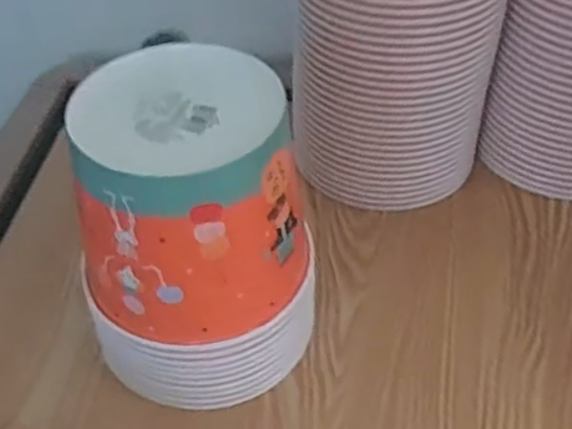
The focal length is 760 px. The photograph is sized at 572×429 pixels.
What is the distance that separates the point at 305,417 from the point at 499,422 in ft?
0.418

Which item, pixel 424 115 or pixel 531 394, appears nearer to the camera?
pixel 531 394

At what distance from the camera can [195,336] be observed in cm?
47.7

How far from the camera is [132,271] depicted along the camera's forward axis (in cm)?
45.2

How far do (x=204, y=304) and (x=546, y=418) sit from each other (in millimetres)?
239

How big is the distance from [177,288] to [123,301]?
43mm

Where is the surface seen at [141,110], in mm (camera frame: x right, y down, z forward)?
(-88, -63, 460)

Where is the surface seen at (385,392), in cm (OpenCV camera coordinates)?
(6.9, 12.4, 54.2)

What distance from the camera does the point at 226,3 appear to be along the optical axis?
1.346m

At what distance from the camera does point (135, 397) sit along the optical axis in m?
0.547

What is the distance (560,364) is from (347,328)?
14.9cm

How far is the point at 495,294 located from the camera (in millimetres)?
582

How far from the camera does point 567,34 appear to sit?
599 mm

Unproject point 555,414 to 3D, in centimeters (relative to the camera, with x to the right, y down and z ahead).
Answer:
(17.7, 13.2, 51.8)

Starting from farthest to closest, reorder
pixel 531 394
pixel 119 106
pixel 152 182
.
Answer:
1. pixel 531 394
2. pixel 119 106
3. pixel 152 182

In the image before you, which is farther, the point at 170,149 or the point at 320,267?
the point at 320,267

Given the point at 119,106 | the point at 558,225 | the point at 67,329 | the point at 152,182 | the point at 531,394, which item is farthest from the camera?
the point at 558,225

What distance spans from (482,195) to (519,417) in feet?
0.721

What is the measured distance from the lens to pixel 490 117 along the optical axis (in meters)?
0.668

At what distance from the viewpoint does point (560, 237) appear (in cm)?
64.3

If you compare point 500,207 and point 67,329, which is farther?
point 500,207

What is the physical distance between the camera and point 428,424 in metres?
0.519

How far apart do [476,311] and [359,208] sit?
5.77 inches
